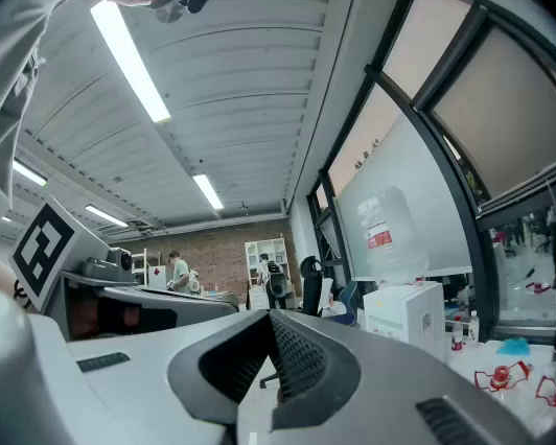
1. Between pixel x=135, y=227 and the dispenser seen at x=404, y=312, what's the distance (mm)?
5346 mm.
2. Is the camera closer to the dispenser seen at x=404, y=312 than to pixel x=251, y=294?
Yes.
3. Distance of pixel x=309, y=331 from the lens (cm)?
7.1 cm.
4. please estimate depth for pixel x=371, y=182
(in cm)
153.5 cm.
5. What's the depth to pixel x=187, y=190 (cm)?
291.2 cm.
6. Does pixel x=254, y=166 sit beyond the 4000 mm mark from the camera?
No.
